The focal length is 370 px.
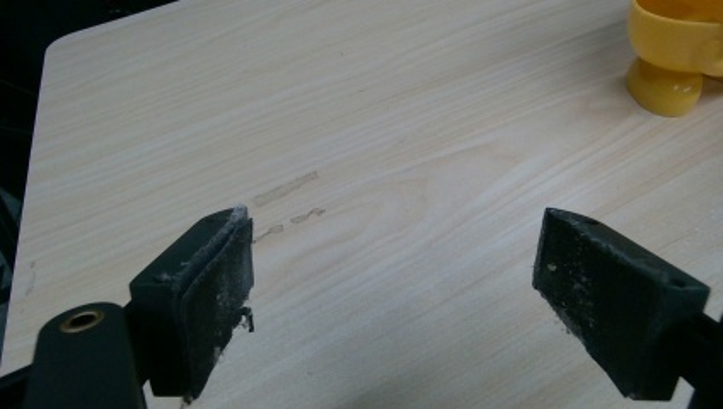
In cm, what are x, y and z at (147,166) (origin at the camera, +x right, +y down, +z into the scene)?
(-14.1, -2.5, 24.2)

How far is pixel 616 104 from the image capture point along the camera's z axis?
0.738 feet

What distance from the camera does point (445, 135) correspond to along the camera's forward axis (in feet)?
0.743

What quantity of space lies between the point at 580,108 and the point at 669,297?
197 millimetres

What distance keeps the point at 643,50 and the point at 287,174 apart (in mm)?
204

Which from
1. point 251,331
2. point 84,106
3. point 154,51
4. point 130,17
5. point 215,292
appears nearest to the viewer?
point 215,292

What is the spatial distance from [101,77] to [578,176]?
37.0 centimetres

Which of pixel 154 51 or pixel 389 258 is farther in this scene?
pixel 154 51

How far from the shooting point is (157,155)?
24.6 centimetres

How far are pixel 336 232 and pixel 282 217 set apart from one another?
33mm

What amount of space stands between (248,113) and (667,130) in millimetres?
260

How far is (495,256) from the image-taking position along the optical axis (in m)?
0.176

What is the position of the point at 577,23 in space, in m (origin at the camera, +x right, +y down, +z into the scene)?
(0.165, -0.139, 0.280)

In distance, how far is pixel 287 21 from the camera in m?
0.333

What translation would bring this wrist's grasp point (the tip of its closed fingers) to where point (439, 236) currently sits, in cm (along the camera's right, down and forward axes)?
(2.9, 0.8, 7.3)

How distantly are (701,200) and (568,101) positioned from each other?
3.50 inches

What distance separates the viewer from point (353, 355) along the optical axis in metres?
0.157

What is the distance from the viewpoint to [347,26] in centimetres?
31.6

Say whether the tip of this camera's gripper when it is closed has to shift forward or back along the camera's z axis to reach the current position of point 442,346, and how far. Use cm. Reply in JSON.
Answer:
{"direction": "forward", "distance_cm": 4.2}

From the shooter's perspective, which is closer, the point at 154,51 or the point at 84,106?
the point at 84,106

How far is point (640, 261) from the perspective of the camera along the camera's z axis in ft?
0.233

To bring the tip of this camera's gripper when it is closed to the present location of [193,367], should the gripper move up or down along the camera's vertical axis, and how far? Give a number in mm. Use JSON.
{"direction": "down", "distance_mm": 23}

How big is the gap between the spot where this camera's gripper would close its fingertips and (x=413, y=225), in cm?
8.0

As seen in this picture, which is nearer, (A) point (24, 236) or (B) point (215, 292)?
(B) point (215, 292)

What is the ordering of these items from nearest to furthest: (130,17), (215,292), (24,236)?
(215,292), (24,236), (130,17)

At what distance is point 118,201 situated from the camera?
226 millimetres

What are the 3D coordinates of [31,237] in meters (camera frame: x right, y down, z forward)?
(-0.195, 0.019, 0.217)
